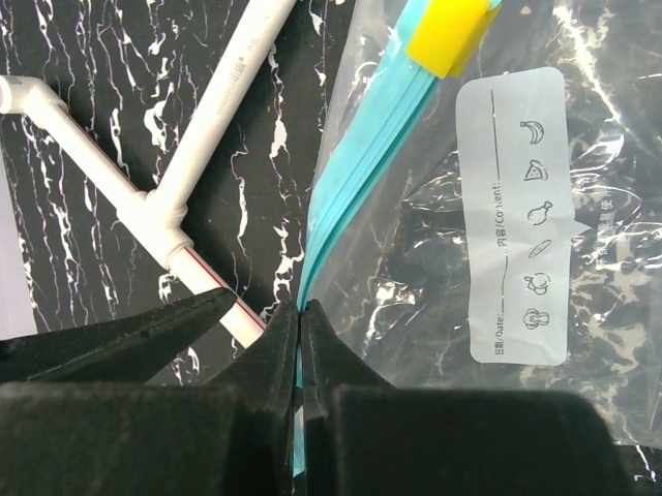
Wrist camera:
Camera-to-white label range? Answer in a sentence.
The estimated depth of the white label from the camera is 255 millimeters.
